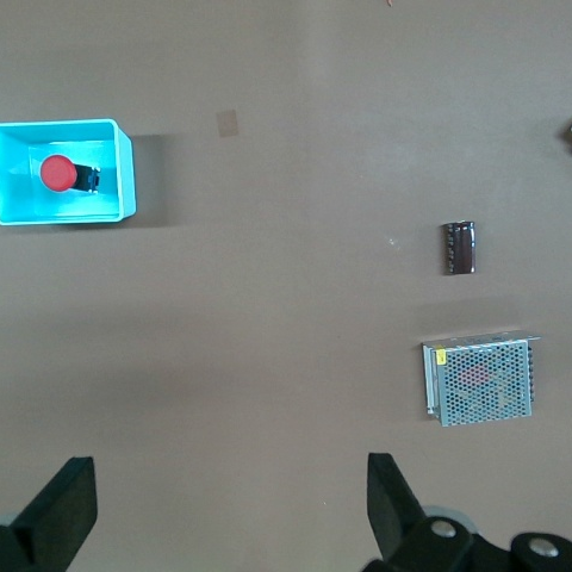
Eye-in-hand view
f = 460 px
the red button vert. offset from the tool axis, wrist cam (m; count down as positive)	-0.162
the red button horizontal side vs hand	left
the red button approach depth from the fingertips (m)	0.338
